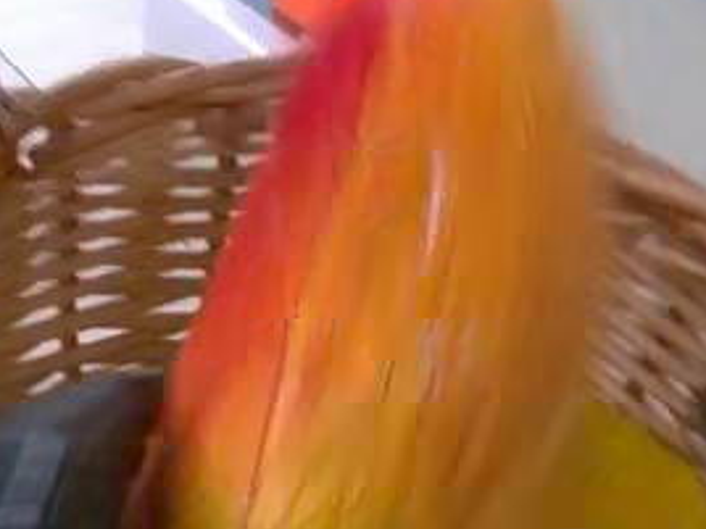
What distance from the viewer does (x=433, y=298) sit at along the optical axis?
8.4cm

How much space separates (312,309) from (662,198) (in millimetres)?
128

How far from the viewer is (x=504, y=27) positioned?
10.1 cm

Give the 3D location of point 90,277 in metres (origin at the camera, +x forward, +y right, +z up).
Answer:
(0.207, -0.052, -0.003)

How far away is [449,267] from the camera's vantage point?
0.279 ft

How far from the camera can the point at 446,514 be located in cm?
7.9

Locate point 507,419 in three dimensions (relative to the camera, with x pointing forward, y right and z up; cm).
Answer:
(8.3, 1.2, -1.2)

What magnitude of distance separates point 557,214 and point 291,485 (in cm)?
3.3

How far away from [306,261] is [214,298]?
0.041 feet

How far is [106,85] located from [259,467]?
0.121m

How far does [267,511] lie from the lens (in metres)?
0.080

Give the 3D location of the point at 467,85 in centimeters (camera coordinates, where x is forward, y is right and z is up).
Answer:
(9.5, 1.0, 1.6)

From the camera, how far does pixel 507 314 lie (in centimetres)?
8.4

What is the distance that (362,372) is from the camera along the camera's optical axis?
0.270 ft

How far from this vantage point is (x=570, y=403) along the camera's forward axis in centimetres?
8.9

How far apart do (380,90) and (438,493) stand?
0.128 ft

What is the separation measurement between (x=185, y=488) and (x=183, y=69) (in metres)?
0.123

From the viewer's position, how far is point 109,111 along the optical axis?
189 millimetres
